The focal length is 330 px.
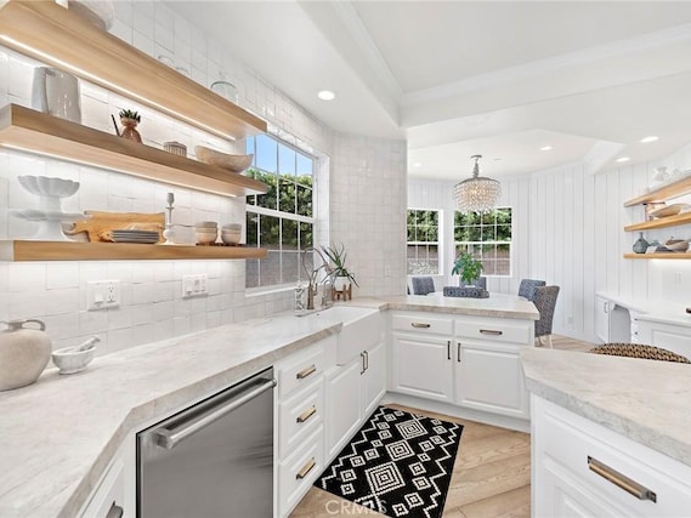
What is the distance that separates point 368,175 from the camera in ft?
11.4

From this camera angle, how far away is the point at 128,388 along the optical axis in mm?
1045

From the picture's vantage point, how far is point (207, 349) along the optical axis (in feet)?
4.88

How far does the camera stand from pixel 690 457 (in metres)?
0.66

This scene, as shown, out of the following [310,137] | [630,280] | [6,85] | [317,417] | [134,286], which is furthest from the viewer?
[630,280]

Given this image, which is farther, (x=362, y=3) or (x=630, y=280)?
(x=630, y=280)

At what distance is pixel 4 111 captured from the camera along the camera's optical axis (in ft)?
3.14

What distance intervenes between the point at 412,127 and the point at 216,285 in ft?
7.58

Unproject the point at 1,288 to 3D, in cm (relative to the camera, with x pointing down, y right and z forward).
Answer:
(10, -112, 111)

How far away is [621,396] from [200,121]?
6.74ft

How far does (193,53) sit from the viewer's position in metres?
1.83

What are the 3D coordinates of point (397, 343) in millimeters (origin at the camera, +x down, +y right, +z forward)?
(737, 453, 2887)

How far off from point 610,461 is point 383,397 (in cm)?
224

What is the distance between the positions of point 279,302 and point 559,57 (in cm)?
282

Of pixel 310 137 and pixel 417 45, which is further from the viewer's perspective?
pixel 310 137

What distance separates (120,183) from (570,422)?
1881 mm

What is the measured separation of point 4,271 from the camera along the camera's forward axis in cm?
112

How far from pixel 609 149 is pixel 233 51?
435 cm

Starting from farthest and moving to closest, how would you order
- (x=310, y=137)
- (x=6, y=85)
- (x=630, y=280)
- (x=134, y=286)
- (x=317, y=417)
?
(x=630, y=280) → (x=310, y=137) → (x=317, y=417) → (x=134, y=286) → (x=6, y=85)

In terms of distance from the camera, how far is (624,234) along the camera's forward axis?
4.54 meters

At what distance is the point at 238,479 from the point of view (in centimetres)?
127

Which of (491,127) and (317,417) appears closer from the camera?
(317,417)

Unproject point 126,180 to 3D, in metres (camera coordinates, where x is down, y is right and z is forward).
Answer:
(-0.35, -0.97, 1.50)
